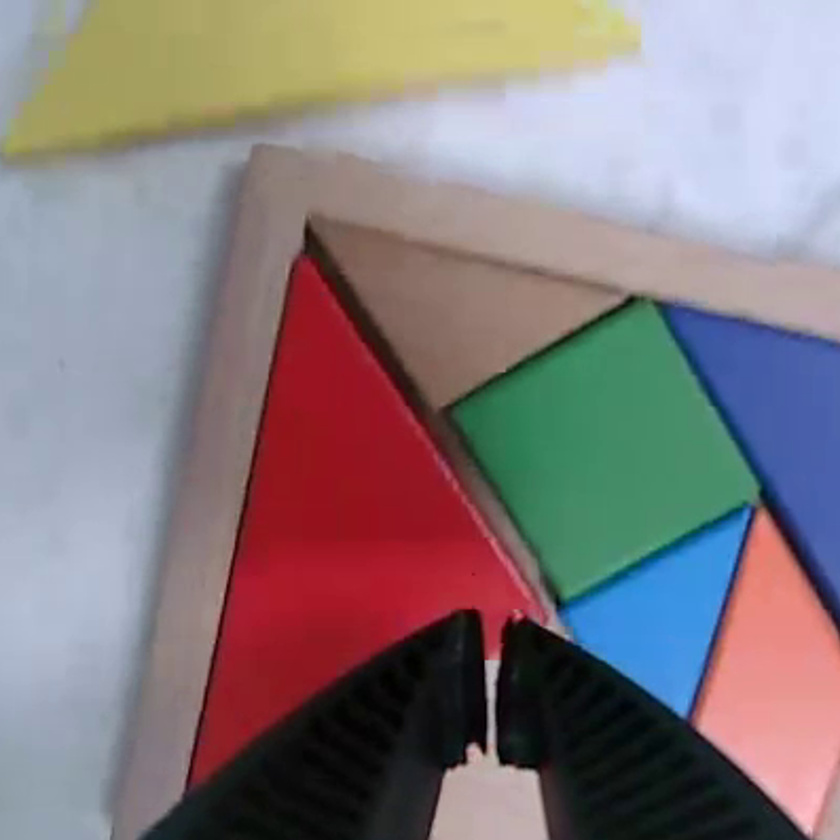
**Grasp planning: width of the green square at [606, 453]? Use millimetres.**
Roughly 33 mm

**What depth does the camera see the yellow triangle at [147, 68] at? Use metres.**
Roughly 0.135 m

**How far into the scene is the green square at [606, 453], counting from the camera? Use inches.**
Roughly 5.6 in

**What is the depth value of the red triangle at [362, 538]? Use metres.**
Roughly 0.146 m

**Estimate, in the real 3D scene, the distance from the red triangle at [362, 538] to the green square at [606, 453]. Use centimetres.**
Roughly 3.9 cm

